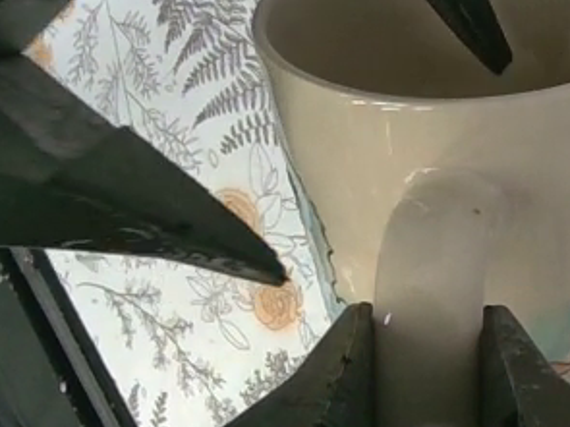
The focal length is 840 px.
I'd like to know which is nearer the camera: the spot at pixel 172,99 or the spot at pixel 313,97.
spot at pixel 313,97
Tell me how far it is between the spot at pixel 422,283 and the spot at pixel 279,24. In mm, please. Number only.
82
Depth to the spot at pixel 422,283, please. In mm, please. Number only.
132
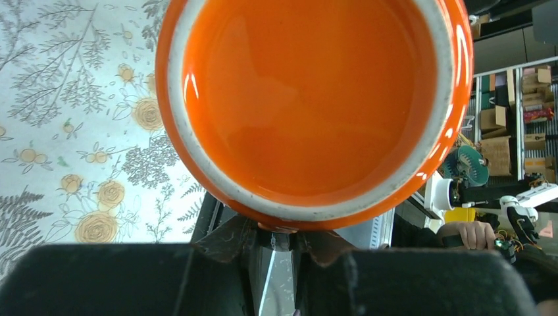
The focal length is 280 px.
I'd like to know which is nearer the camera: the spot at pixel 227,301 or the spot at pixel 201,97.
spot at pixel 227,301
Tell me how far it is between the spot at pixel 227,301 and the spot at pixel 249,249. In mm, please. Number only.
32
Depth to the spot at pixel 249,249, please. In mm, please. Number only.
74
